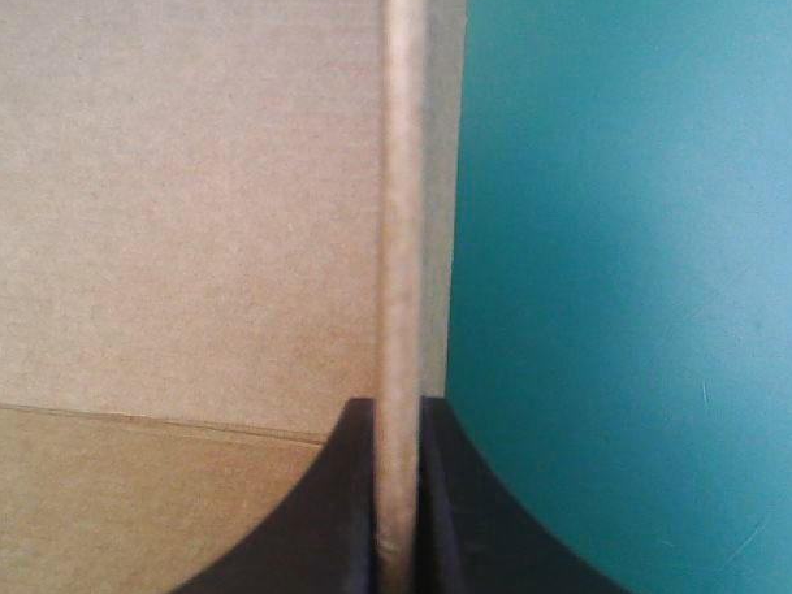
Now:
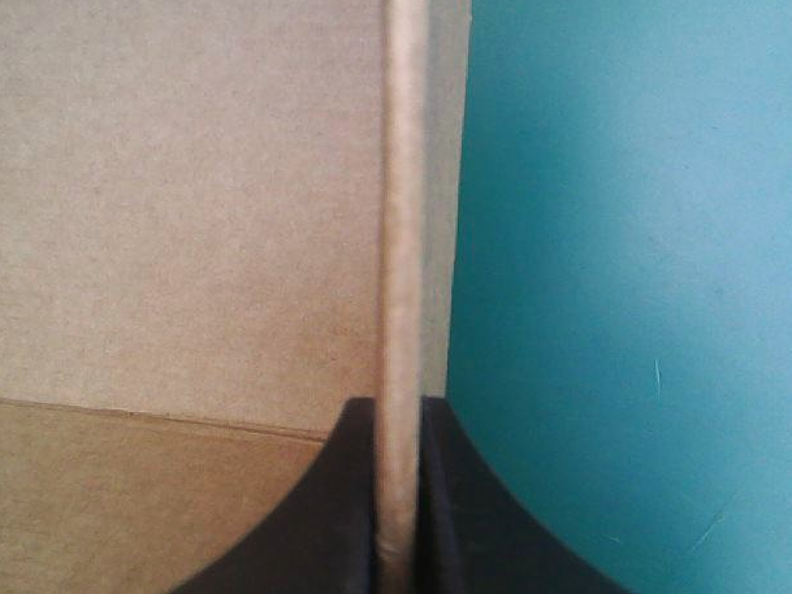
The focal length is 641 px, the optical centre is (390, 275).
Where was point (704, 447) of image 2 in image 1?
[748, 461]
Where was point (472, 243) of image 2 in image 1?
[541, 280]
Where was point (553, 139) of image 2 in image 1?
[613, 194]
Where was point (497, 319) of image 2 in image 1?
[562, 345]
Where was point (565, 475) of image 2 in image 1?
[622, 484]
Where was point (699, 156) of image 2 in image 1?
[740, 209]
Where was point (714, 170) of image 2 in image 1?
[754, 221]
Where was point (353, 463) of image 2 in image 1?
on the gripper
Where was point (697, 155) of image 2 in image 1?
[739, 208]
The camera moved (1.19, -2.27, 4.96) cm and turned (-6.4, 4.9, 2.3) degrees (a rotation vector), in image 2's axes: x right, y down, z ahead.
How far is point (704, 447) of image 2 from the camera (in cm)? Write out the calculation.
In image 1: (748, 461)
Lens distortion: small
Without the rotation = (748, 461) rotated by (6.4, -4.9, -2.3) degrees = (677, 367)
Disparity in y = 367 - 447 = -80 px
Pixels from centre = 367 - 275 = 92 px
Depth = (focal length * move down - pixels from centre * move ahead) / disparity = (641 * (-2.27) - 92 * 4.96) / (-80) = (-1455.07 - 456.32) / (-80) = -1911.39 / (-80) = 23.9 cm
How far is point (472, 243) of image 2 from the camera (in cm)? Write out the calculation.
In image 1: (541, 280)
Lens distortion: small
Without the rotation = (541, 280) rotated by (6.4, -4.9, -2.3) degrees = (483, 204)
Disparity in y = 204 - 243 = -39 px
Pixels from centre = 204 - 275 = -71 px
Depth = (focal length * move down - pixels from centre * move ahead) / disparity = (641 * (-2.27) - (-71) * 4.96) / (-39) = (-1455.07 - (-352.16)) / (-39) = -1102.91 / (-39) = 28.3 cm
